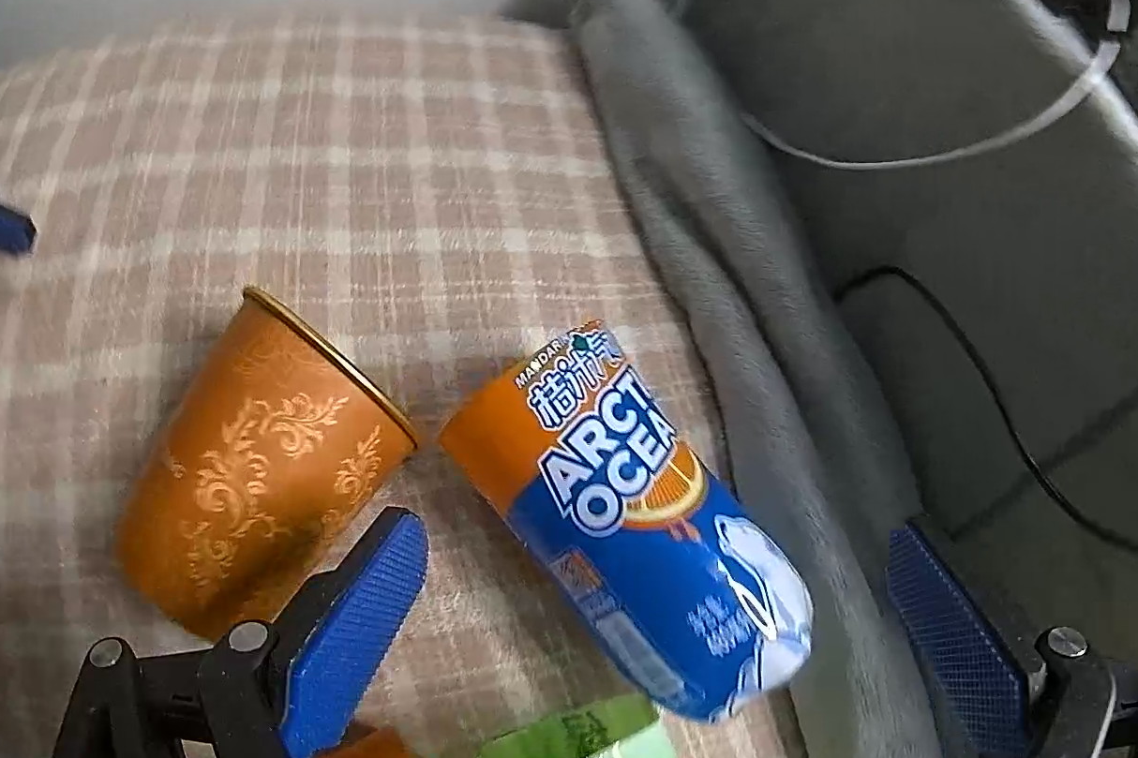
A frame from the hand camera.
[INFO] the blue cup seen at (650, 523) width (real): 5.5 cm
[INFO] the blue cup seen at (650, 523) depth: 14.9 cm
